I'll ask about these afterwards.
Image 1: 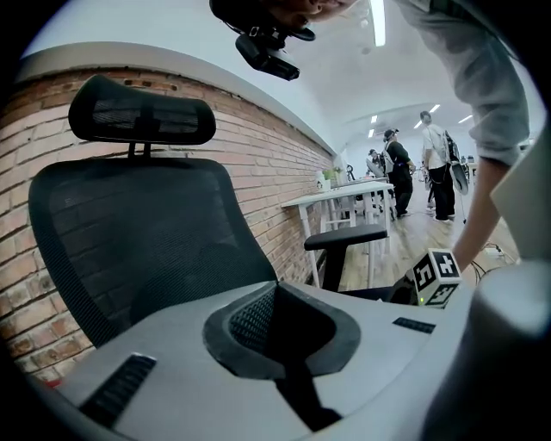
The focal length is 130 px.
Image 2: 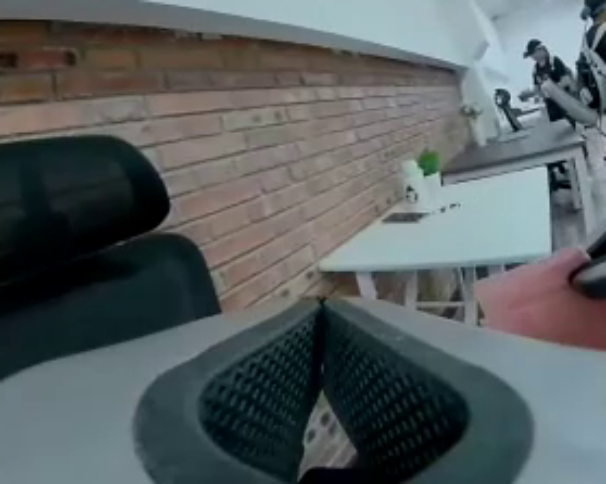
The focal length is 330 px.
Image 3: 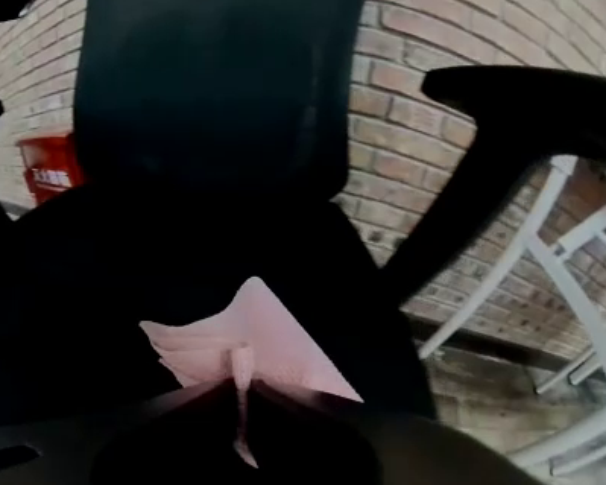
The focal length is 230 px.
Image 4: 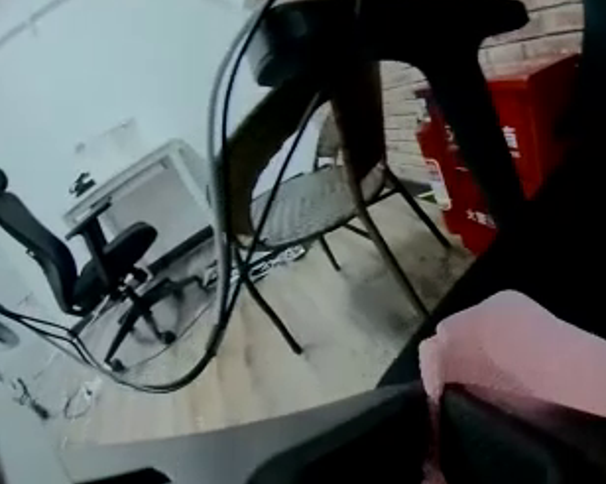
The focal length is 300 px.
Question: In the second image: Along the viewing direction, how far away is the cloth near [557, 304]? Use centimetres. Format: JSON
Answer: {"answer_cm": 21.8}

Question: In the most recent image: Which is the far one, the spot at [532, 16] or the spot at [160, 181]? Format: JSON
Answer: {"answer": "spot at [160, 181]"}

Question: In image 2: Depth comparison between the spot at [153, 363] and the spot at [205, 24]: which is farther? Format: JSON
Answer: {"answer": "spot at [205, 24]"}

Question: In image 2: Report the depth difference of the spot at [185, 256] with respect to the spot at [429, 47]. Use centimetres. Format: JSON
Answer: {"answer_cm": -114.5}

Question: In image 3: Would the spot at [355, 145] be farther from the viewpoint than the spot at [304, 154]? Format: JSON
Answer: {"answer": true}

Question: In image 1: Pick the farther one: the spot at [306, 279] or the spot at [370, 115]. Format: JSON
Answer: {"answer": "spot at [370, 115]"}

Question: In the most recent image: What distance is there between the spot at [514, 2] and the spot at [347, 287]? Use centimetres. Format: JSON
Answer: {"answer_cm": 102.7}

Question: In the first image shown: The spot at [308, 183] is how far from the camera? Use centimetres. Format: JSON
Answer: {"answer_cm": 145.5}

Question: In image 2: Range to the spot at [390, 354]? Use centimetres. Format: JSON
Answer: {"answer_cm": 8.5}

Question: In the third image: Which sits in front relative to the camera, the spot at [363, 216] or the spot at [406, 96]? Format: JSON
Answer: {"answer": "spot at [406, 96]"}

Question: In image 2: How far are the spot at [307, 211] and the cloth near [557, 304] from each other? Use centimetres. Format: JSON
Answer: {"answer_cm": 90.1}

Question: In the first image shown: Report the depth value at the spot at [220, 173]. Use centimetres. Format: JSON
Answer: {"answer_cm": 44.8}

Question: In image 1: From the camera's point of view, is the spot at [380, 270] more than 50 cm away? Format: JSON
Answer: {"answer": true}

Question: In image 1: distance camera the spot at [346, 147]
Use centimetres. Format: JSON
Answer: {"answer_cm": 388.5}

